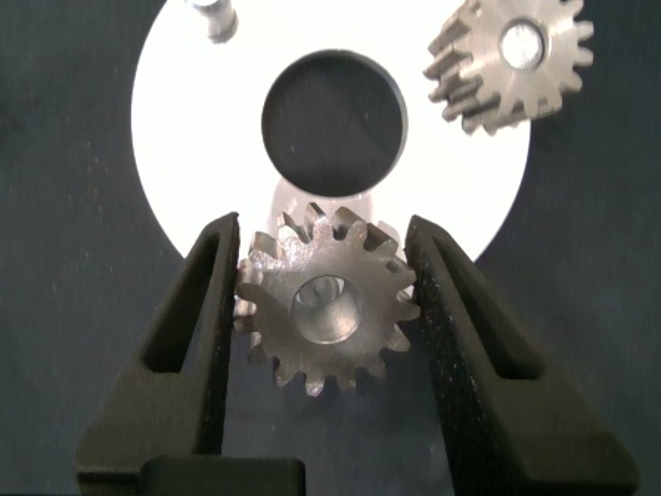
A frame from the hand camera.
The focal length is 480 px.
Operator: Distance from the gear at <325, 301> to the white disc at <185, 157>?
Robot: around 0.079 m
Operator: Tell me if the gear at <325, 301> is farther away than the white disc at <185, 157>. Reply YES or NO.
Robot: NO
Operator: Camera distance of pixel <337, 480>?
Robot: around 0.185 m
